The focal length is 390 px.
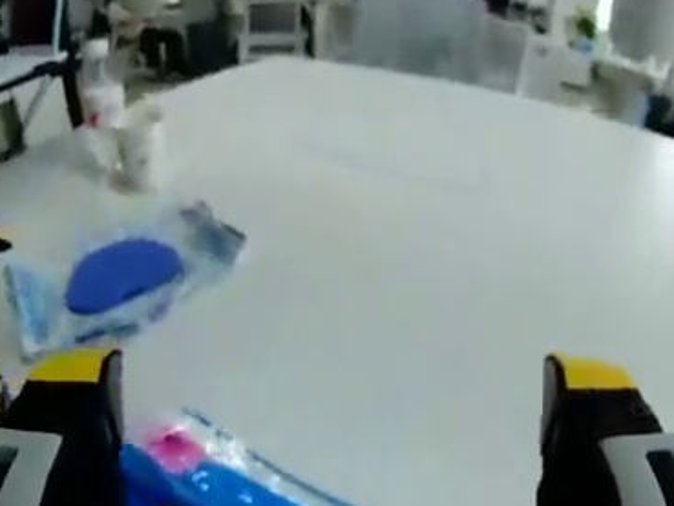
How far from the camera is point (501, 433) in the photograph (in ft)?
0.70

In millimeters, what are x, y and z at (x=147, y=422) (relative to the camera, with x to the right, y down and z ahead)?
(-117, 113, 208)

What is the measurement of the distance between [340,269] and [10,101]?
2025mm

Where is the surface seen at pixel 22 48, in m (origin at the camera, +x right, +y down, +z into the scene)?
(-0.669, -0.395, 0.525)

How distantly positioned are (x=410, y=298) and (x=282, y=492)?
182mm

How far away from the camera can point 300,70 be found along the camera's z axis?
36.94 inches

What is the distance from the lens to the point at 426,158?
523mm

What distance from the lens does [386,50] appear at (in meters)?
1.17

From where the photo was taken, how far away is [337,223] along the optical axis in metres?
0.39

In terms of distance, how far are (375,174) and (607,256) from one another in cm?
30.0

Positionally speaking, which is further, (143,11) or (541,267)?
(143,11)

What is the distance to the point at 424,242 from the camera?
37.0 cm

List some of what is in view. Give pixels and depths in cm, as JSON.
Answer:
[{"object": "table", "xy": [492, 236], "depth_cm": 38.1}]

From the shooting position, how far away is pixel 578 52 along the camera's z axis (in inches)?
93.64

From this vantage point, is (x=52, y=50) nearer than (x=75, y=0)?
Yes

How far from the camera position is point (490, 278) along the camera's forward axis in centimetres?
33.0

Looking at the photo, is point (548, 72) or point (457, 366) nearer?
point (457, 366)

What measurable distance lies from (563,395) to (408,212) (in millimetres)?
343
